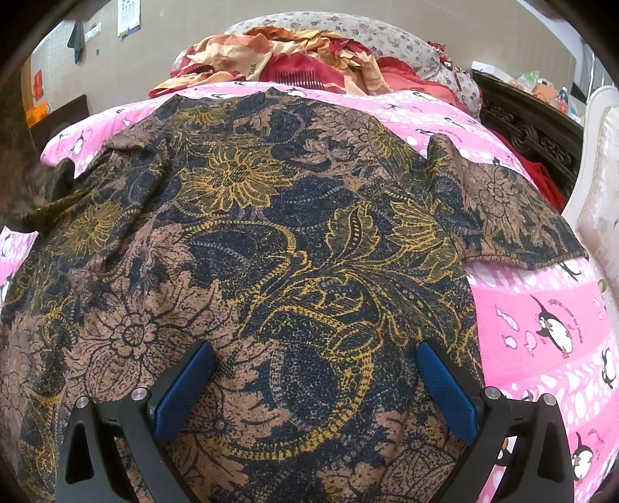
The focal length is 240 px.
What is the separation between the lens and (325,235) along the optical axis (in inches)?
5.83

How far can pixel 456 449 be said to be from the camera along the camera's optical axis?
0.07 m

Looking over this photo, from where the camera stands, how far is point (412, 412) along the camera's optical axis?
0.08 meters

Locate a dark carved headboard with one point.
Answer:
[533,131]

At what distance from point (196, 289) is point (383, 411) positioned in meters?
0.11

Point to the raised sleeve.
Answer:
(62, 178)

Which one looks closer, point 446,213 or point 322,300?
point 322,300

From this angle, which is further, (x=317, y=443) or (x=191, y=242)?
(x=191, y=242)

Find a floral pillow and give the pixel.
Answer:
(348,30)

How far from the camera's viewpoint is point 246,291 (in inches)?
4.79

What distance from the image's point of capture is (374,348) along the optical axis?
9.7 centimetres

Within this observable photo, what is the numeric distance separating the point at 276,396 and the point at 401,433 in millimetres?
55

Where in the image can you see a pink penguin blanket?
[542,309]

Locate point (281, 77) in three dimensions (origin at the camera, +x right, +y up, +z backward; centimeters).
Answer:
(-8.9, 59.3, -54.4)

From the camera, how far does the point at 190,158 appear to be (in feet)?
0.62

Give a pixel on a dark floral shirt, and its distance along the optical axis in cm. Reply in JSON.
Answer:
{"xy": [293, 247], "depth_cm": 14.2}

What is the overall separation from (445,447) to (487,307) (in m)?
0.09

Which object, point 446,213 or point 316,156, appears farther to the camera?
point 316,156

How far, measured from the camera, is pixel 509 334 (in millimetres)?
108

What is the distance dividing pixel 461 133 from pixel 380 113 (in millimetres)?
130

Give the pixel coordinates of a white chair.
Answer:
(596, 193)

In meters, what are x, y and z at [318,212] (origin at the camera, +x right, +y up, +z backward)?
(0.005, 0.041, -0.161)

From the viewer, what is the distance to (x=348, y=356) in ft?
0.32
